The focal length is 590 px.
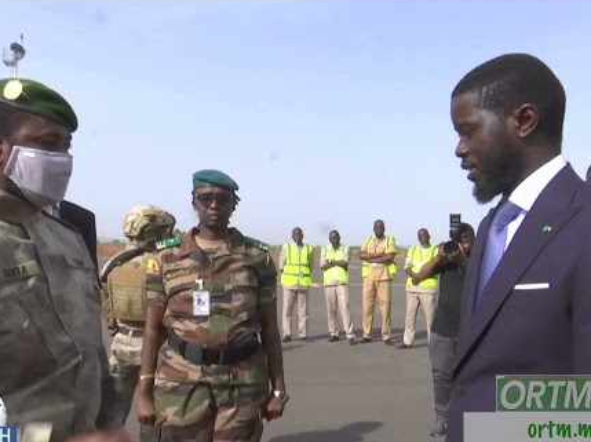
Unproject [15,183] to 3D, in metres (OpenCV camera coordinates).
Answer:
(-0.80, -0.11, 1.72)

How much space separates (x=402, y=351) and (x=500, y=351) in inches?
256

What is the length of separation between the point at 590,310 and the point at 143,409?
2268mm

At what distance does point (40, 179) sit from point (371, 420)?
13.4 ft

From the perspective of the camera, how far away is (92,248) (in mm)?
3058

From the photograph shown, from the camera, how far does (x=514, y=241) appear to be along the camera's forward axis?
5.42 ft

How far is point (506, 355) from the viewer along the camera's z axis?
1613 millimetres

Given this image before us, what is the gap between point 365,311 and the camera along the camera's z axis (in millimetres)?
8794

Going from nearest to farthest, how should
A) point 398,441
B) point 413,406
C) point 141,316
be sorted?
point 141,316, point 398,441, point 413,406

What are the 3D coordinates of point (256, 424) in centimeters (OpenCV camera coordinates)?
(-19, 103, 295)

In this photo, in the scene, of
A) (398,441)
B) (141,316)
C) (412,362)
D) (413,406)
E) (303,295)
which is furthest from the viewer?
(303,295)

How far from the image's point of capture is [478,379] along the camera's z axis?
1693 millimetres

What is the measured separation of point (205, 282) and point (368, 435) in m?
2.53

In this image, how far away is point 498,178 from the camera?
1785mm

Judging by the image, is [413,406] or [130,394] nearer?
[130,394]

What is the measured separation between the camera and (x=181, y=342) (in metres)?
2.91

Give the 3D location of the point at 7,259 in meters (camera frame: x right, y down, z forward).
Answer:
(-0.79, 0.11, 1.63)

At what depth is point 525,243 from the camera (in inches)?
63.7

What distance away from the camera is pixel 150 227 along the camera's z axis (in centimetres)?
402

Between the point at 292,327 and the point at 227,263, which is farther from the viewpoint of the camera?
the point at 292,327

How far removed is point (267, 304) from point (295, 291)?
5.81 m

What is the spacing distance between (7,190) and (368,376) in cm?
546

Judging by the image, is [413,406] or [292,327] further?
[292,327]
